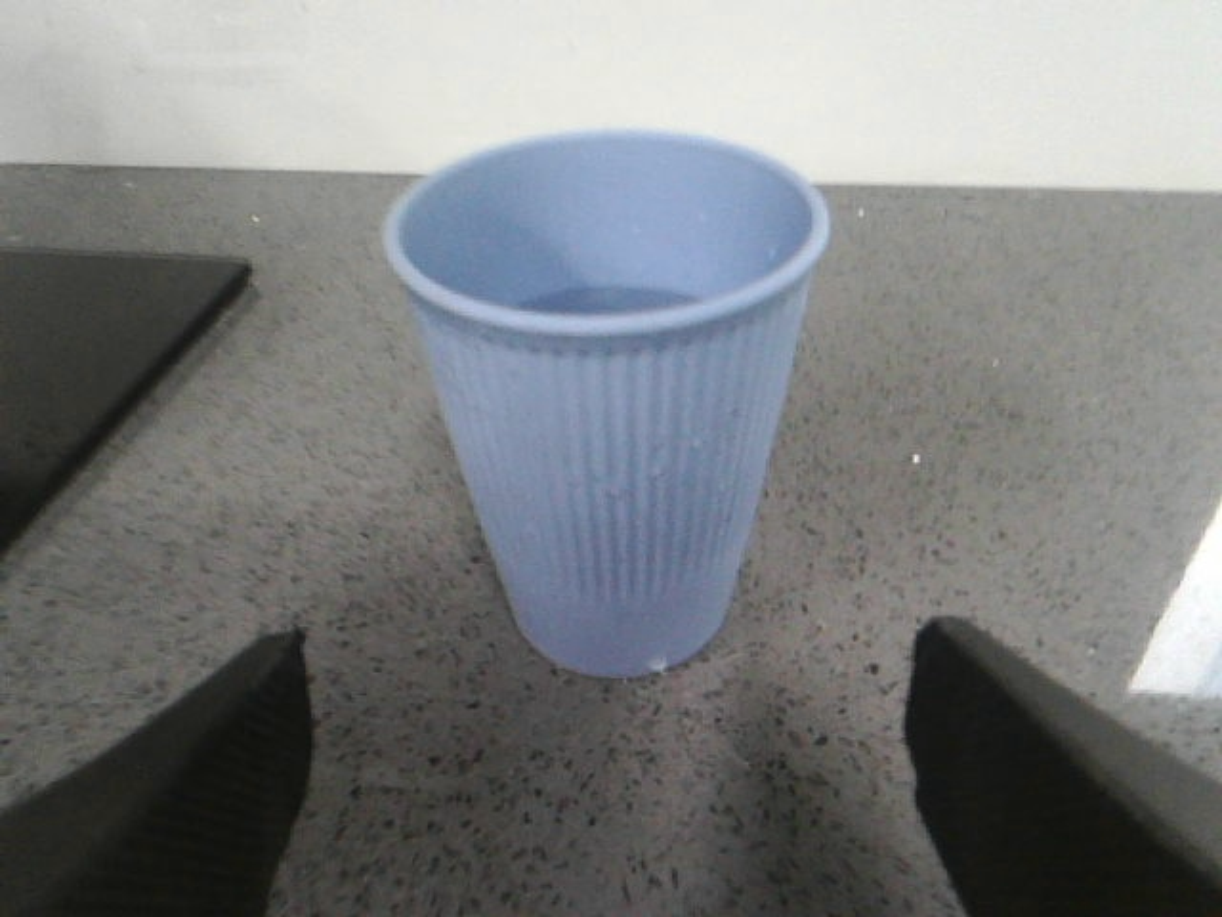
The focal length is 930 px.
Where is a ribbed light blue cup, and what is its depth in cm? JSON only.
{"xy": [608, 281], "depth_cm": 21.1}
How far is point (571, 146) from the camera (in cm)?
20.5
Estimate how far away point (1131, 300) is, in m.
0.35
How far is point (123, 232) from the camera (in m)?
0.42
